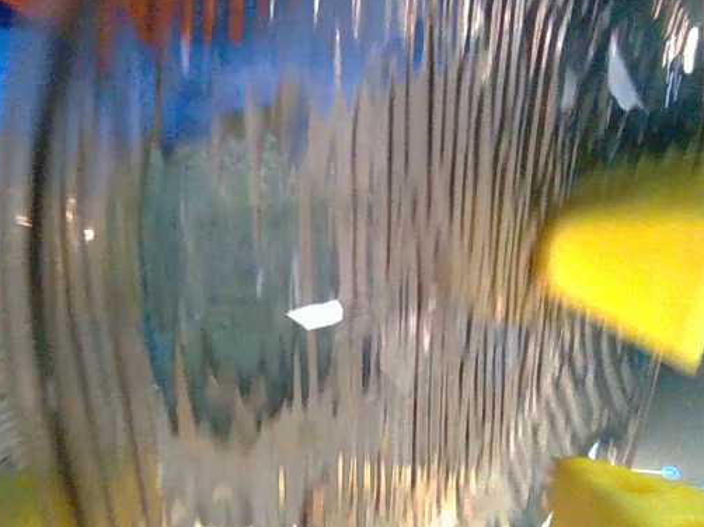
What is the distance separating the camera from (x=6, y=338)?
19.4cm

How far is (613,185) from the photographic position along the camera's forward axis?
142 millimetres

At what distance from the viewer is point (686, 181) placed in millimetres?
130

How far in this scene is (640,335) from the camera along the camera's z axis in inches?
4.68

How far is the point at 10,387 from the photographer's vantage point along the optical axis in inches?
7.55

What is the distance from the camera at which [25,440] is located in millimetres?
193

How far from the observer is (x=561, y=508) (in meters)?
0.091

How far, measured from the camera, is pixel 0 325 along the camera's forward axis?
0.632 ft

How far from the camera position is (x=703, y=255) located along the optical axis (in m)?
0.110
